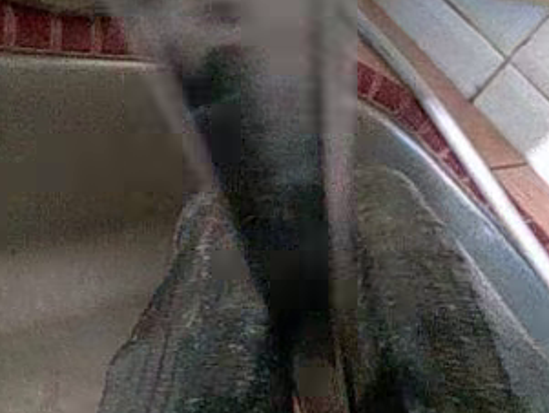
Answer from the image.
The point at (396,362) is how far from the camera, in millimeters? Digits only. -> 62
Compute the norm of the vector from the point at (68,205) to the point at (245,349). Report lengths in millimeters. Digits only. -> 306
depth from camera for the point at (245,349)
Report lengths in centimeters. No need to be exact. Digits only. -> 6
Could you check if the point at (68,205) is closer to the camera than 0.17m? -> No
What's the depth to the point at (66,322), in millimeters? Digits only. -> 374
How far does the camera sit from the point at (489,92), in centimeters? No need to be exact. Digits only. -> 48
